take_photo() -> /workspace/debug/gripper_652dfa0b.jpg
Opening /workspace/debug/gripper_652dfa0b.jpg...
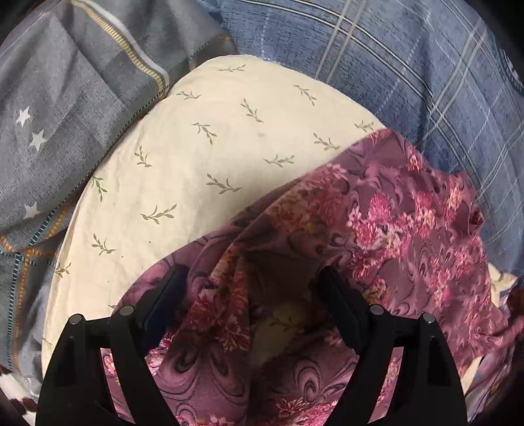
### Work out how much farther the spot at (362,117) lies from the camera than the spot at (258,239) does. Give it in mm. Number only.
51

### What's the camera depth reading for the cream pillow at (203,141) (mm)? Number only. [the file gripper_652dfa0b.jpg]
123

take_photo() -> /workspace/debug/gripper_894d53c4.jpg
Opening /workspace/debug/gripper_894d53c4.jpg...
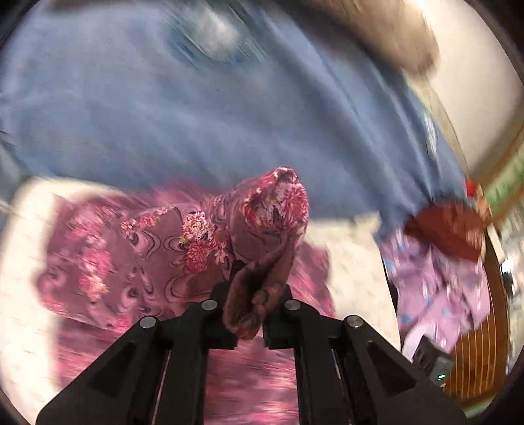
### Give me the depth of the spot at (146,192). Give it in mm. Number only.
284

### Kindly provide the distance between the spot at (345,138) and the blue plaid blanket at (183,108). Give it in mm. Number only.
271

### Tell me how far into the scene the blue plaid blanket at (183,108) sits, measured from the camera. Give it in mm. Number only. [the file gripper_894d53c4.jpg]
232

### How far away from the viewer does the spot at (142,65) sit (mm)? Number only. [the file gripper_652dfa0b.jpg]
120

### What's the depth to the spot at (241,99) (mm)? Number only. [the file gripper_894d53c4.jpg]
247

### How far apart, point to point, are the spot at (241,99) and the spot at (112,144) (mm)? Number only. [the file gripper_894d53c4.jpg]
198

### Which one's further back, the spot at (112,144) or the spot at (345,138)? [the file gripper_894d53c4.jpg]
spot at (345,138)

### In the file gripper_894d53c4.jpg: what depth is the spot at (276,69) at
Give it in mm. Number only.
225

